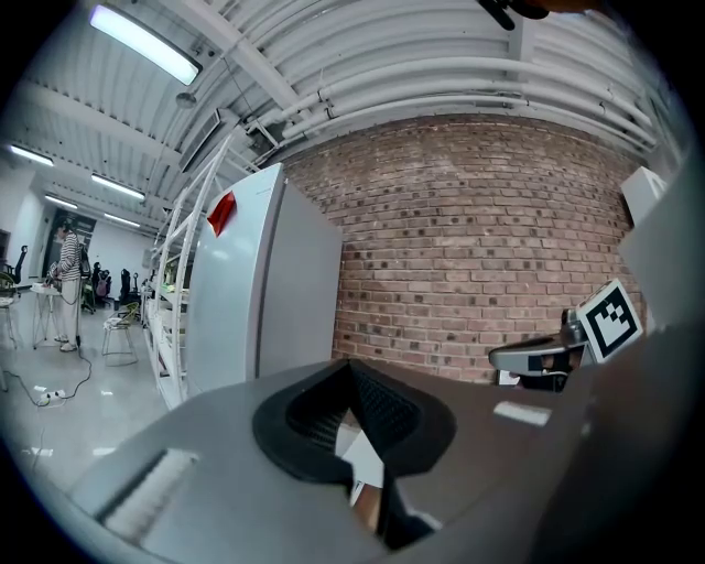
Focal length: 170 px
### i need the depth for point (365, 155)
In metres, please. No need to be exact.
1.07 metres

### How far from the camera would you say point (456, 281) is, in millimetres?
728 millimetres

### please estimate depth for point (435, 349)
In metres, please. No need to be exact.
0.72 metres

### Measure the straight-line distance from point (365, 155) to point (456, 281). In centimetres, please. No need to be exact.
108 centimetres

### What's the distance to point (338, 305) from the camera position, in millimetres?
959 millimetres

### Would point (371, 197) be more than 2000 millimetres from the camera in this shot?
No

